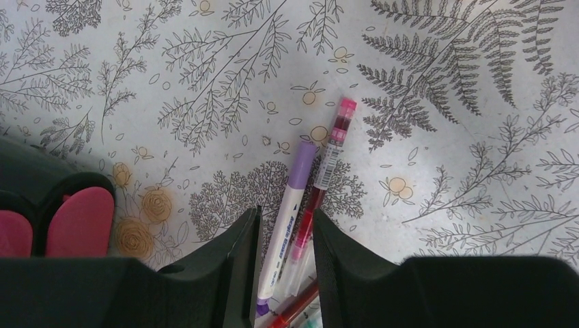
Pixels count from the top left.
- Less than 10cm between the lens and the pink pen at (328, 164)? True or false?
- false
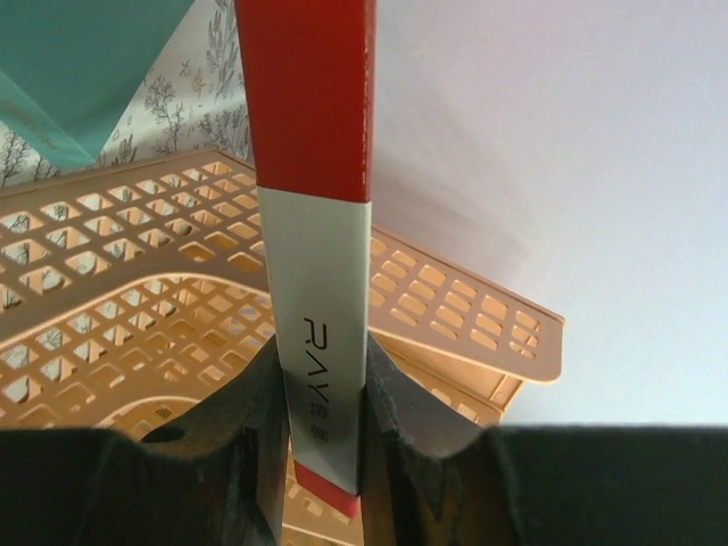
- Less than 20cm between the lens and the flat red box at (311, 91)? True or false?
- true
